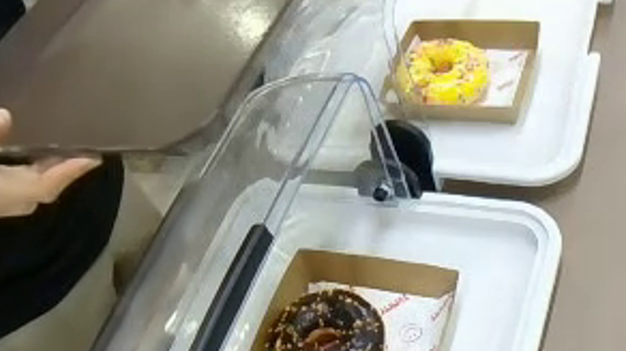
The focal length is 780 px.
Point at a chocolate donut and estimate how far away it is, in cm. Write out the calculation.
Location: (326, 343)
Edges: (269, 343), (382, 343)
Apparent span = 382 - 269 = 113 px
Actual span: about 8.8 cm
Distance = focal length * actual span / apparent span = 780 * 8.8 / 113 = 60.7 cm
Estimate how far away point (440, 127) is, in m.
0.715
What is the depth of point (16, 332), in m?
0.775
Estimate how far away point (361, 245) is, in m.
0.656
